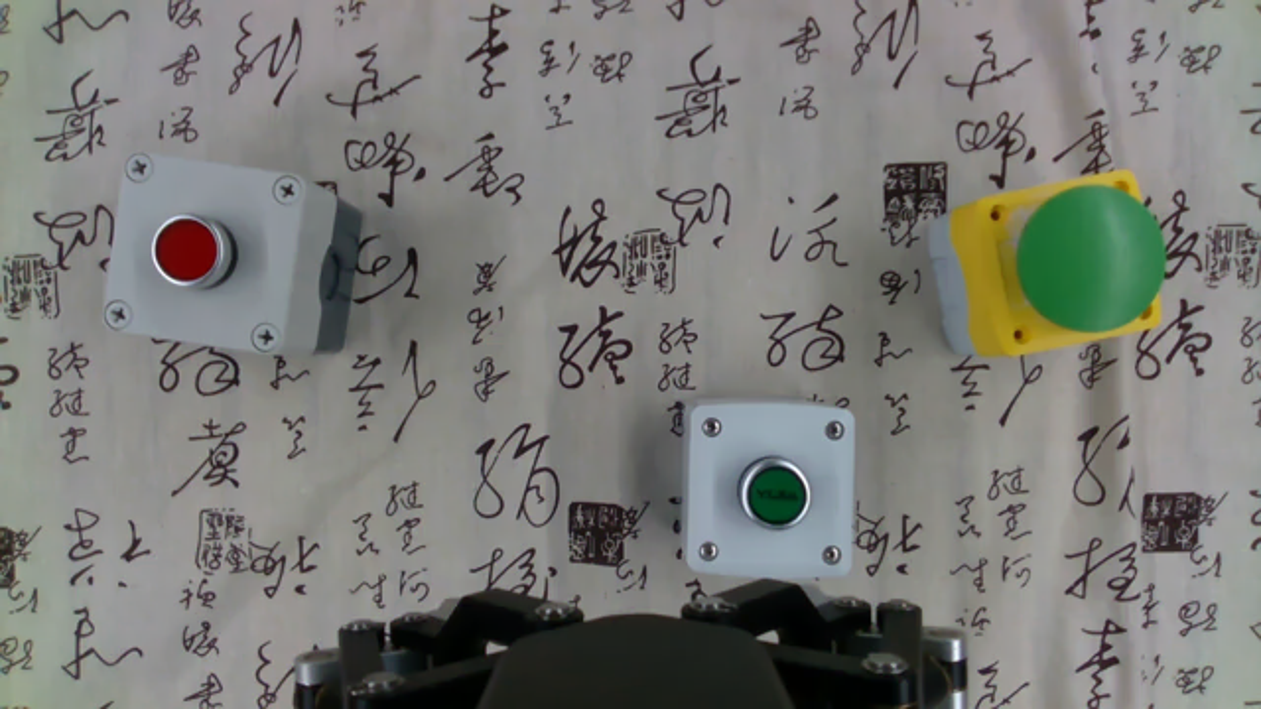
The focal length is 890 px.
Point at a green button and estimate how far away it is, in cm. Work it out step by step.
Position in the image: (777, 495)
Edges: (751, 483), (803, 509)
Apparent span = sqrt((803 - 751)^2 + (509 - 483)^2) = 58 px
Real span ≈ 2.4 cm
Depth = focal length * real span / apparent span = 890 * 2.4 / 58 = 36.8 cm
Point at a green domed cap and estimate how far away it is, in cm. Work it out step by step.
Position in the image: (1092, 243)
Edges: (1017, 258), (1165, 258)
Apparent span = 1165 - 1017 = 148 px
Real span ≈ 5.8 cm
Depth = focal length * real span / apparent span = 890 * 5.8 / 148 = 34.9 cm
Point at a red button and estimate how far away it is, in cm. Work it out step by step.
Position in the image: (186, 247)
Edges: (154, 251), (219, 251)
Apparent span = 219 - 154 = 65 px
Real span ≈ 2.5 cm
Depth = focal length * real span / apparent span = 890 * 2.5 / 65 = 34.2 cm
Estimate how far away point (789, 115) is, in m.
0.44
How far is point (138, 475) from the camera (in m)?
0.44
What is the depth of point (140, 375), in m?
0.44
